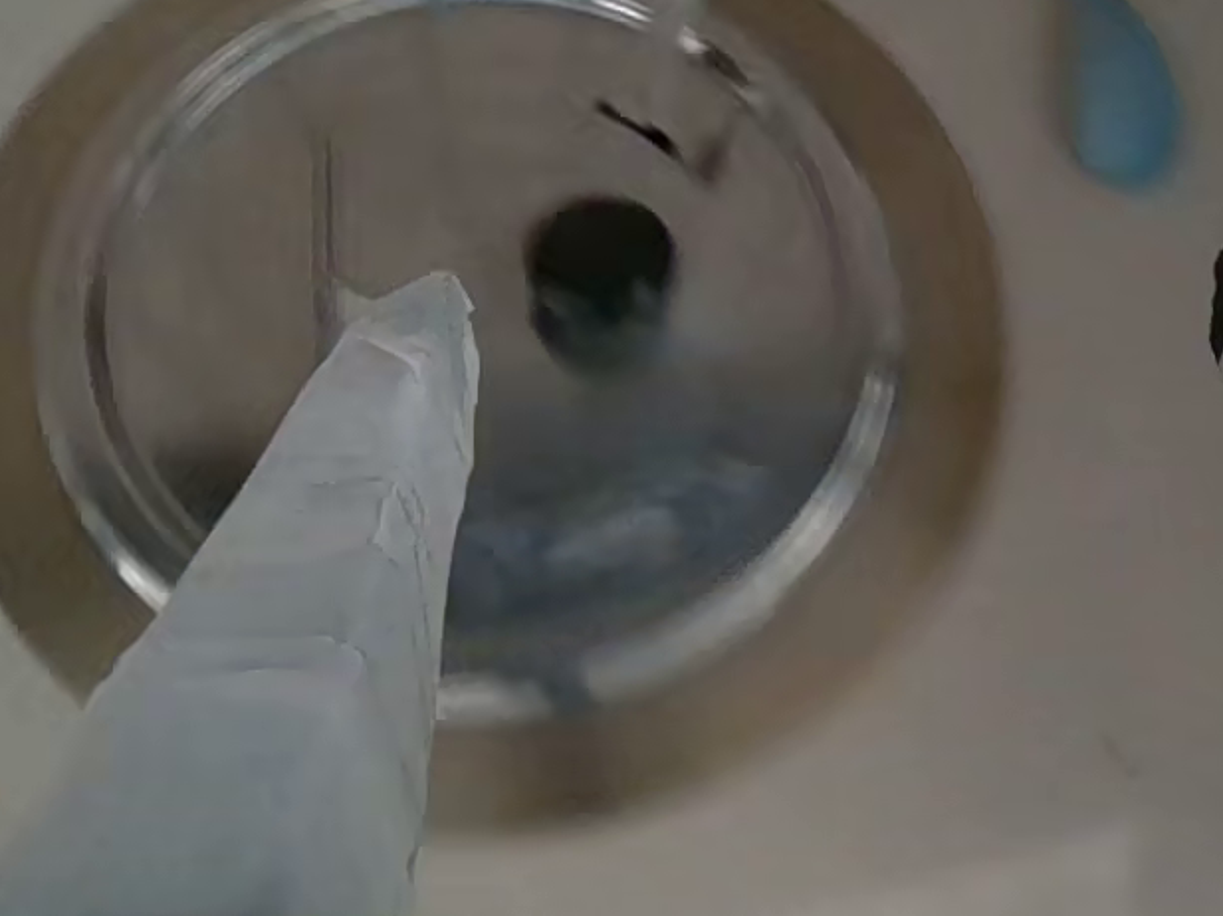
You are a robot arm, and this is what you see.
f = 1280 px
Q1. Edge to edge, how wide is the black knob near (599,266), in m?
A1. Around 0.043 m, I'd say.

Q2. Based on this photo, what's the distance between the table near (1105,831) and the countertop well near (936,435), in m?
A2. I'd say 0.121 m.

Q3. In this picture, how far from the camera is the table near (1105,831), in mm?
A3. Around 348 mm.

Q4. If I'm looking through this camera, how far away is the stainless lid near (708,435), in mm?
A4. The camera is 383 mm from the stainless lid near (708,435).

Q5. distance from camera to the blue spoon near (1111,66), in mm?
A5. Estimated at 437 mm.

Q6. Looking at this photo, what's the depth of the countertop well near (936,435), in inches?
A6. Roughly 15.3 in.

